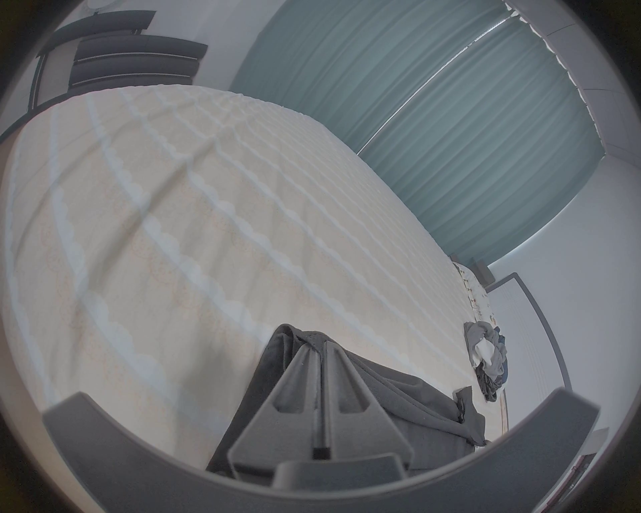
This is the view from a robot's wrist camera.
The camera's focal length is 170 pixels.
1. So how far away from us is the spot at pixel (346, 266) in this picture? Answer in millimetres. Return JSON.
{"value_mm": 259}
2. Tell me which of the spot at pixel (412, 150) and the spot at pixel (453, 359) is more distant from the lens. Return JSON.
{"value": "spot at pixel (412, 150)"}
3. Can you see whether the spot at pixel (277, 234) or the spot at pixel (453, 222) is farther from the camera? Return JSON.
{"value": "spot at pixel (453, 222)"}
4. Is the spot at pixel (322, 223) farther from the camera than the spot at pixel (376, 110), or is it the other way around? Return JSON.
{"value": "spot at pixel (376, 110)"}
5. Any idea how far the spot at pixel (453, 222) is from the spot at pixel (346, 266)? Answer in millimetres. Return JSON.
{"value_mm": 1655}
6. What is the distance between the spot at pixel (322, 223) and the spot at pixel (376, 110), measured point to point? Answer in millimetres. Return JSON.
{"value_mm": 1468}
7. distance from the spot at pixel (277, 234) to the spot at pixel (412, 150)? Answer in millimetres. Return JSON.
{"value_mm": 1520}
